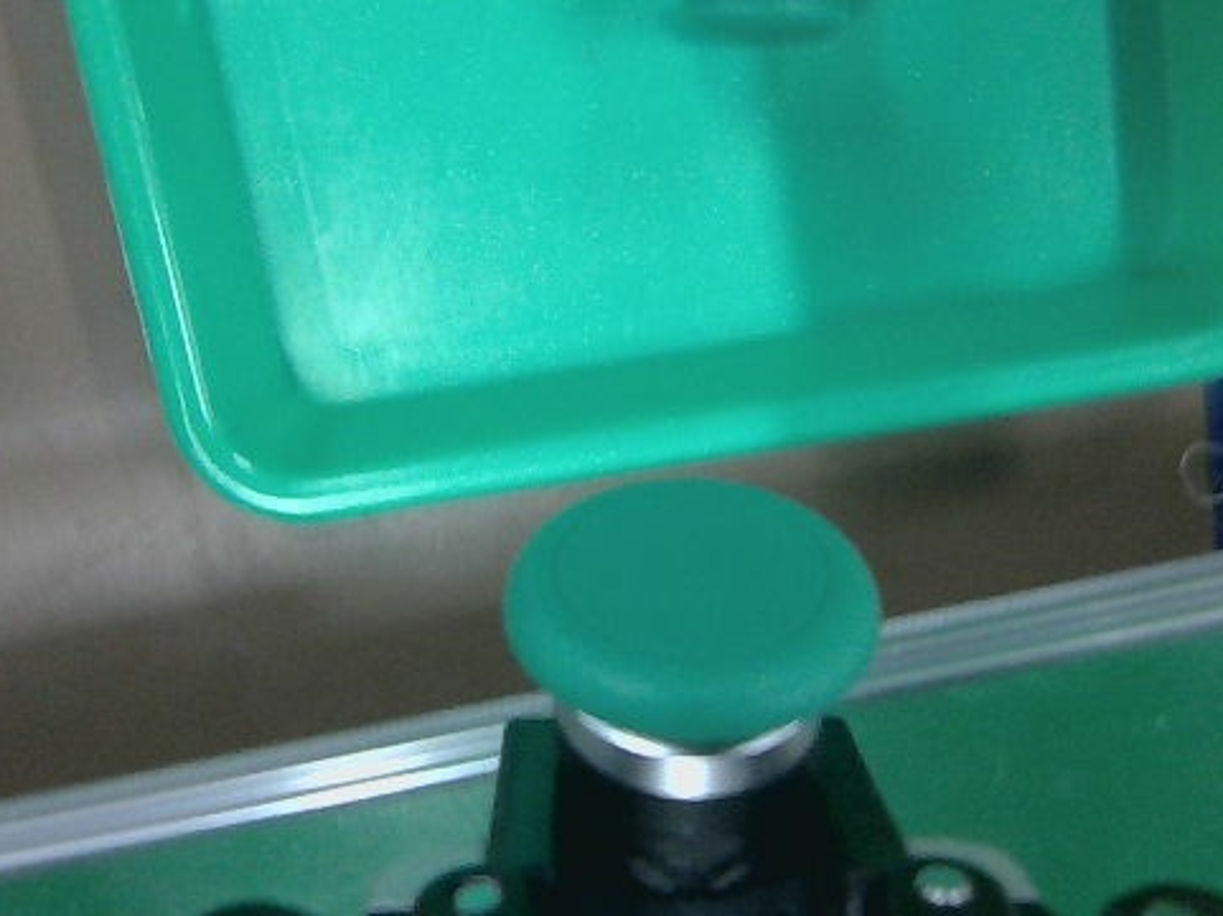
To grasp the green button, what opening width is needed? Reply in plain English. Answer: It measures about 4.2 centimetres.
